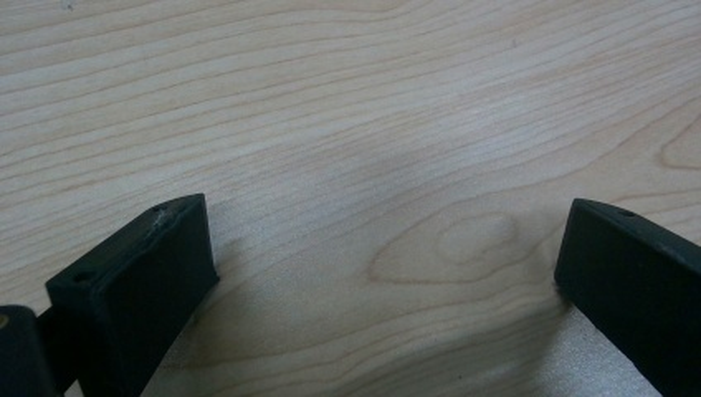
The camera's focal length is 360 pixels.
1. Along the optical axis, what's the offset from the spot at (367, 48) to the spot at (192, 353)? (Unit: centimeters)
-4.2
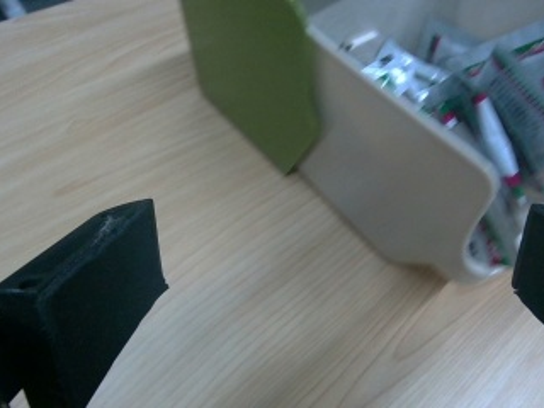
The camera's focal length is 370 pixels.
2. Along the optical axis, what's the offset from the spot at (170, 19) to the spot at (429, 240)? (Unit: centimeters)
-21.4
